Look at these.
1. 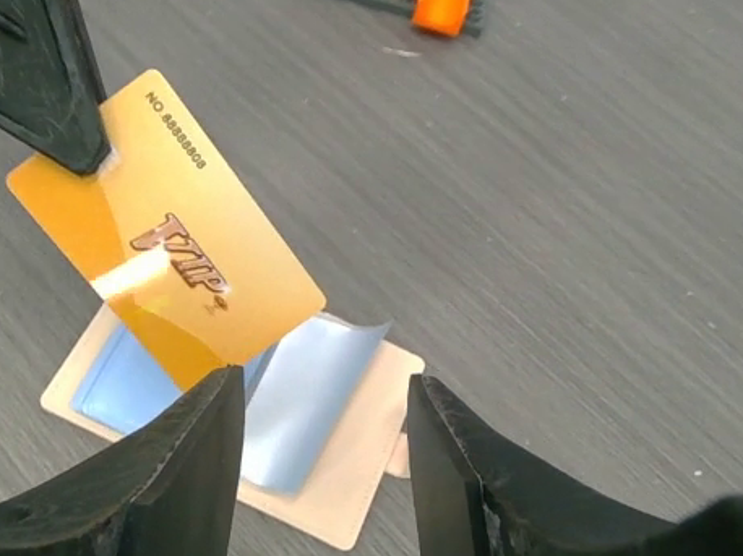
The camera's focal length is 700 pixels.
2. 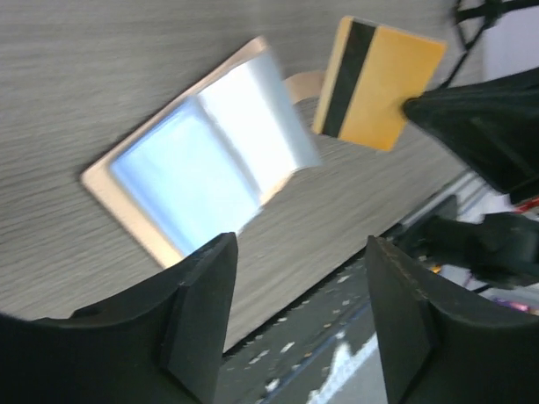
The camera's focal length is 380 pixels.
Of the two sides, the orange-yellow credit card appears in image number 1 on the left.
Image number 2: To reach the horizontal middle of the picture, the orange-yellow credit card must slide left.
